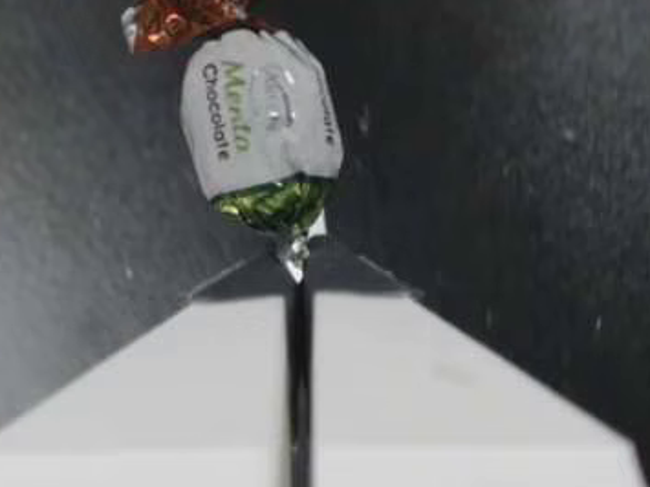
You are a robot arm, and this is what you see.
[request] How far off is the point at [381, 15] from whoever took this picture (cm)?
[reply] 32.3 cm
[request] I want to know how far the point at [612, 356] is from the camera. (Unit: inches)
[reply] 11.7 in
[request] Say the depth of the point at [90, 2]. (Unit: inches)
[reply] 13.0 in
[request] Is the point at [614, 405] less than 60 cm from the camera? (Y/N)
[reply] Y
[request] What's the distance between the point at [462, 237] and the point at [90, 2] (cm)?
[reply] 12.4 cm
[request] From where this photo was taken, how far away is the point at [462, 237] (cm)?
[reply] 30.7 cm
